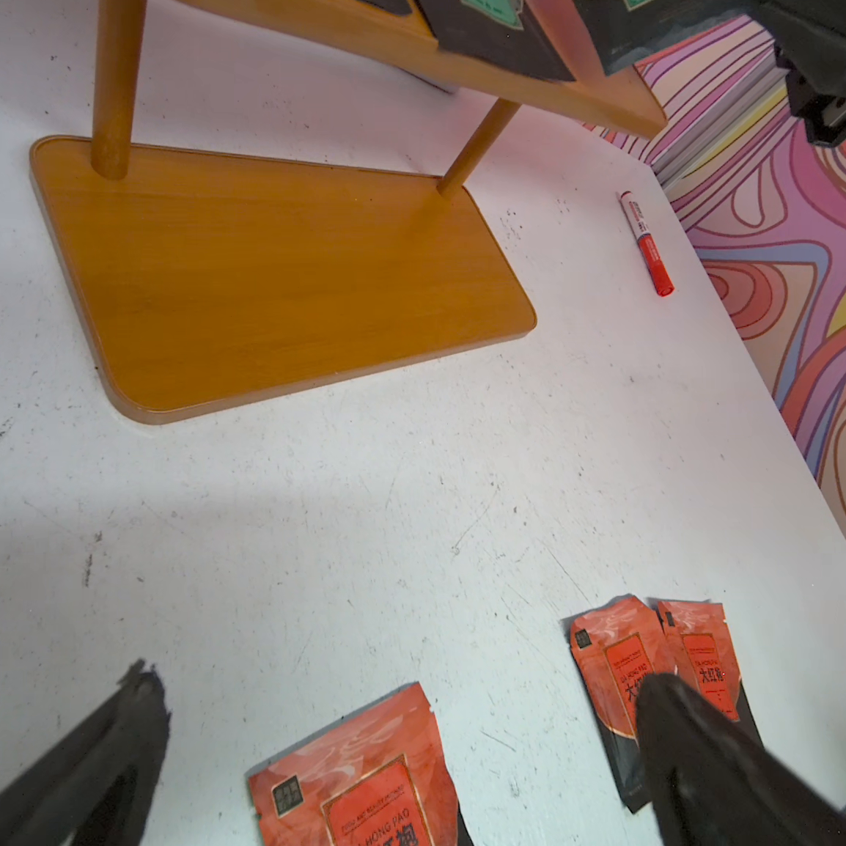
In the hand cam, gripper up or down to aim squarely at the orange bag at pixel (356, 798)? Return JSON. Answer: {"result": "down"}
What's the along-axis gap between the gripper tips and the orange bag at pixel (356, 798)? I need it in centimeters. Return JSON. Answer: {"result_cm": 4.2}
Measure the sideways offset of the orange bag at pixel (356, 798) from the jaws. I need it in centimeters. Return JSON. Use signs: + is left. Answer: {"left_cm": 1.7}
